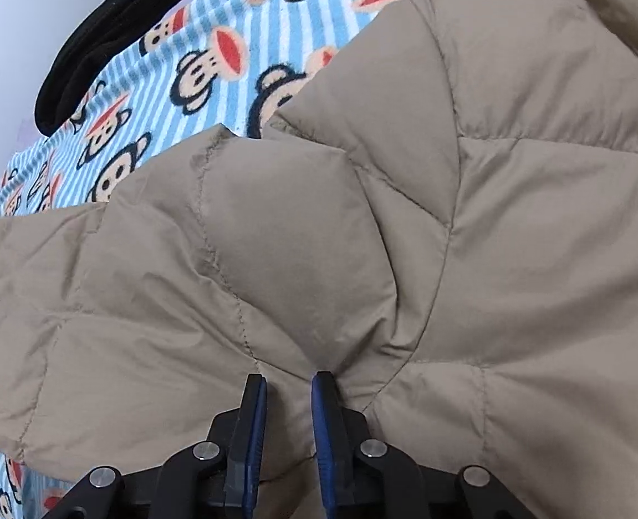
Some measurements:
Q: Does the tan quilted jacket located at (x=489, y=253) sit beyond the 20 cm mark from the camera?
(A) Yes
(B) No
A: B
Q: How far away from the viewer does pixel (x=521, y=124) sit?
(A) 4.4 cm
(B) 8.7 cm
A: B
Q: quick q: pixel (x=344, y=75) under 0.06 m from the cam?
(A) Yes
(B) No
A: B
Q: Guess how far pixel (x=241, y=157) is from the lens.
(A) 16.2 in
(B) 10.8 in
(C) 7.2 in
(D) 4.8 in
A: D
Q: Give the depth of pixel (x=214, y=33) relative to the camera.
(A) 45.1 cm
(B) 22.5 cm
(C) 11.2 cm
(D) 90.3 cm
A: B
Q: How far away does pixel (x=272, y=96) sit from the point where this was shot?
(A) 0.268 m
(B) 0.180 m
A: B
